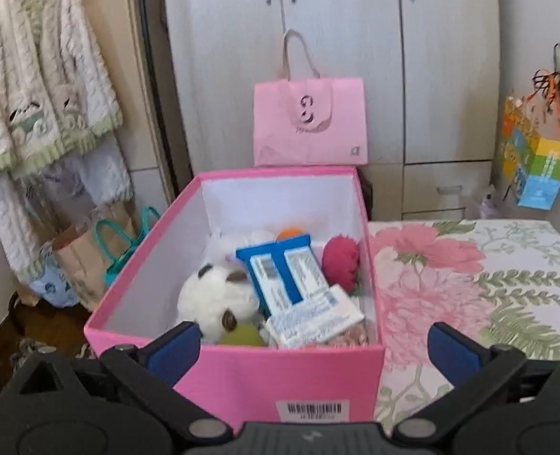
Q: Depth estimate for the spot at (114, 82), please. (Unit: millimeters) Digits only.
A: 1139
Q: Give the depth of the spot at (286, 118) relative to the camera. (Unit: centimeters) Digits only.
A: 98.4
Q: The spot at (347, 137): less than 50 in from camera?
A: yep
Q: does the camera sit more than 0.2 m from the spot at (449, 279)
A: yep
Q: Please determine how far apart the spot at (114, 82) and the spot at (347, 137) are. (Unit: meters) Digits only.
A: 0.867
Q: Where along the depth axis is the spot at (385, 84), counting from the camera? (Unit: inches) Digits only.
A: 40.0
